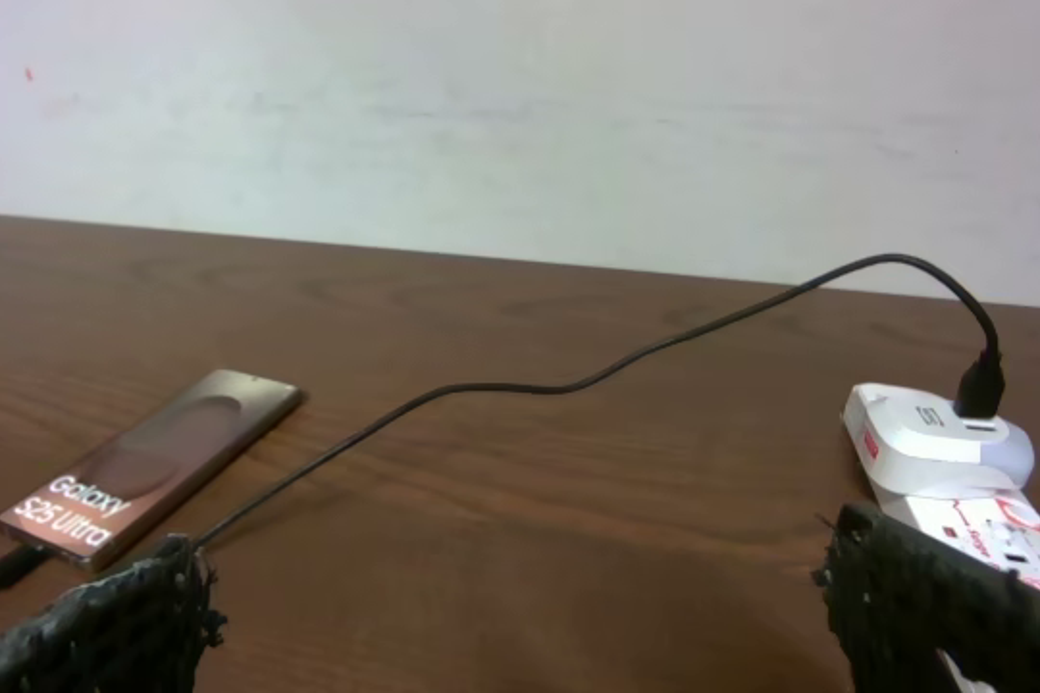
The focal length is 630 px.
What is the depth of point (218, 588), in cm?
29.3
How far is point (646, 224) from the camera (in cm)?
57.3
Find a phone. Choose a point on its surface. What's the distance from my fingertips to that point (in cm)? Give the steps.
Where the fingertips would meet: pixel (493, 573), depth ≈ 9.5 cm
Phone: pixel (91, 511), depth ≈ 32.3 cm
Ahead = object depth - fingertip depth = 32.3 - 9.5 = 22.8 cm
Right of the fingertips ≈ -21.0 cm
Down from the fingertips ≈ 5.2 cm
Distance = sqrt(ahead^2 + right^2 + down^2) = sqrt(22.8^2 + (-21.0)^2 + 5.2^2) = 31.4 cm
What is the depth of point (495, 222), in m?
0.61
